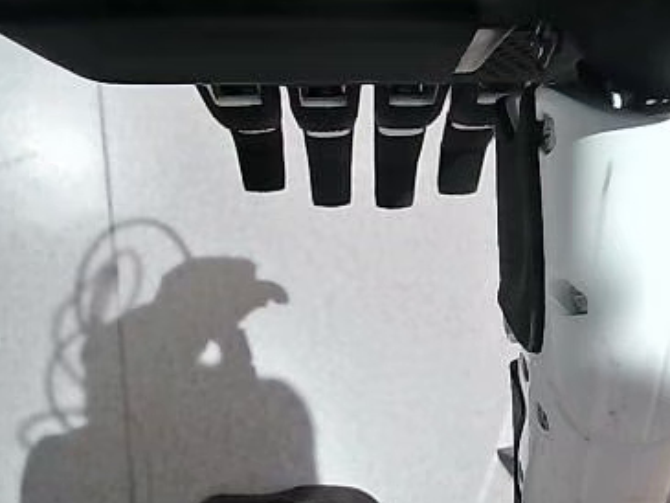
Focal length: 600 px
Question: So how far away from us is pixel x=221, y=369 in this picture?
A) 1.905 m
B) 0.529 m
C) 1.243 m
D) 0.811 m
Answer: B

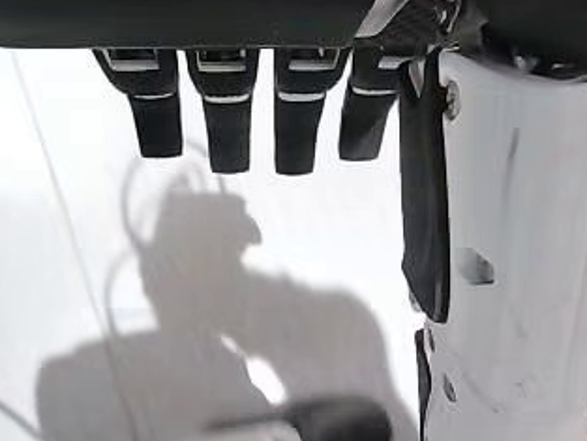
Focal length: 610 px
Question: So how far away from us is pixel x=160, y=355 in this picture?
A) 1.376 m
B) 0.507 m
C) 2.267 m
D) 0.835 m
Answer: B

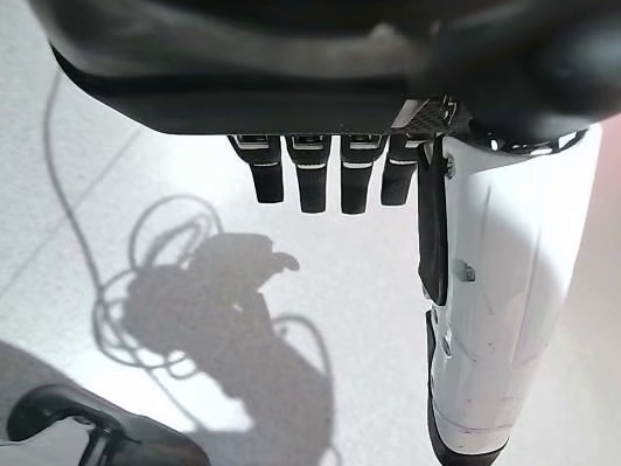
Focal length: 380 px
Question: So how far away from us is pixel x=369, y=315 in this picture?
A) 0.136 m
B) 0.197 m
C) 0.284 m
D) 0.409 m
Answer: D

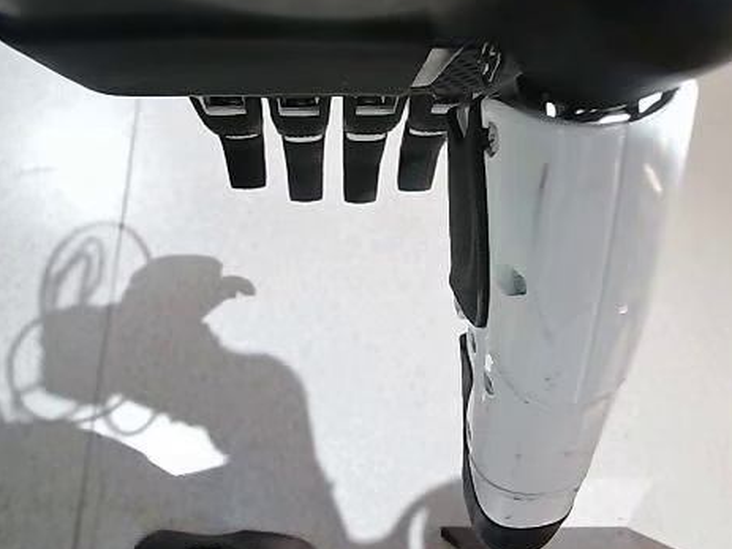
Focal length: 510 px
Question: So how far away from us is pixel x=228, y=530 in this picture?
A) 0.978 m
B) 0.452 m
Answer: B

